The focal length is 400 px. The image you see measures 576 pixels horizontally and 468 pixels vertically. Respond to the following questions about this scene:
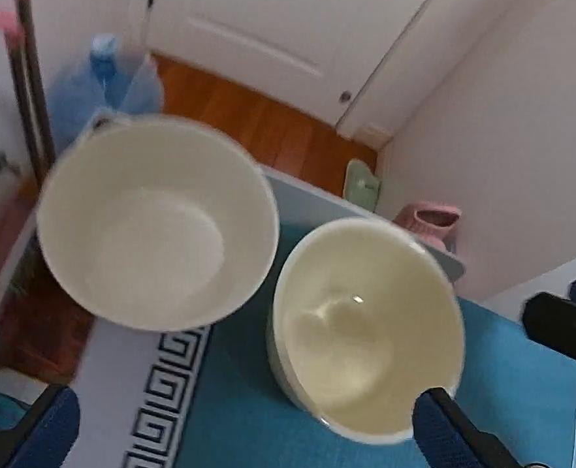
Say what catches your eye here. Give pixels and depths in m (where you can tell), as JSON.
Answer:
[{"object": "white bowl", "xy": [157, 222]}, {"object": "cream bowl", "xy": [369, 333], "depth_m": 0.252}]

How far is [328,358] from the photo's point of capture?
0.239 metres

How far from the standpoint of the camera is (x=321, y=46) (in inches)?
43.65

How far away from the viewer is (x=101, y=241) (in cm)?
21.0

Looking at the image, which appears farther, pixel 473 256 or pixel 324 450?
pixel 473 256

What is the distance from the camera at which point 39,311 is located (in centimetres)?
18.6

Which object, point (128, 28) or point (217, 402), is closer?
point (217, 402)

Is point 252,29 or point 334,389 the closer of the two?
point 334,389

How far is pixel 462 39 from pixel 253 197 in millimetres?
1057

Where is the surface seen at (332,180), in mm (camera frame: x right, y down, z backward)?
(158, -193, -1424)

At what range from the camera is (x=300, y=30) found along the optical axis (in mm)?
1072

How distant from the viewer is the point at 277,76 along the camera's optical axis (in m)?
1.241

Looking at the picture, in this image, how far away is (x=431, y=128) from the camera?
115.2 cm

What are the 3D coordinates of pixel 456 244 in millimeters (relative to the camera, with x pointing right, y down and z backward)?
(375, 12, -837)

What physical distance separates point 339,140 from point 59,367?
1445 mm

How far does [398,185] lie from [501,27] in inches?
24.22

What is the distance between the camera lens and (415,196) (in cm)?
112.0
